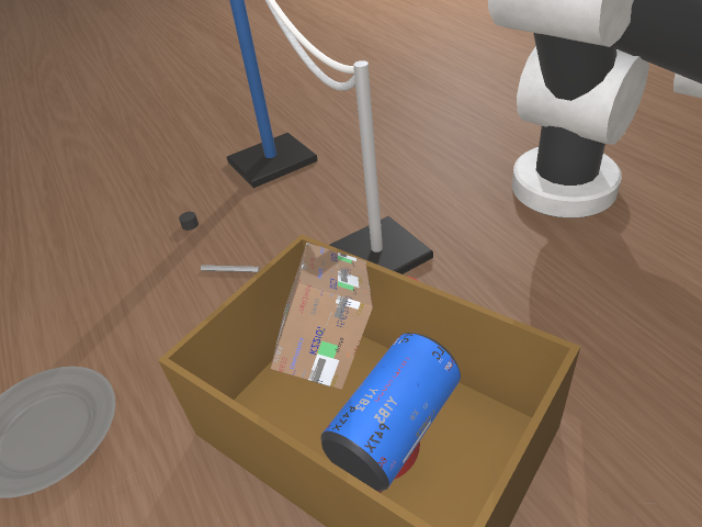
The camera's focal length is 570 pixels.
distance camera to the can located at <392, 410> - 445mm.
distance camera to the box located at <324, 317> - 459mm.
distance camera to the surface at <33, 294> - 769mm.
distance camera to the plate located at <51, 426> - 602mm.
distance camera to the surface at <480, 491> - 507mm.
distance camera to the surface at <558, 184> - 778mm.
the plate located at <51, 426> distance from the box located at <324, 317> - 352mm.
